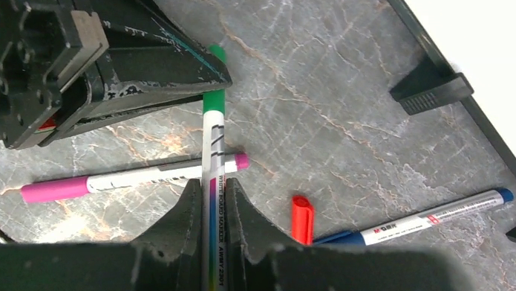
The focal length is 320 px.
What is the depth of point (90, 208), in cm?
21.4
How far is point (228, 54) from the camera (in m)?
0.18
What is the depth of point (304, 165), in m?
0.21
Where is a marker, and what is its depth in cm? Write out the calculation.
Location: (492, 198)
Edge pixels: (339, 243), (512, 194)
Size in pixels = sqrt((512 - 339)^2 + (243 - 194)^2) = 180 px
Real size: about 11.9 cm
Distance from the camera = focal length * real size / size in pixels = 320 * 11.9 / 180 = 21.2 cm
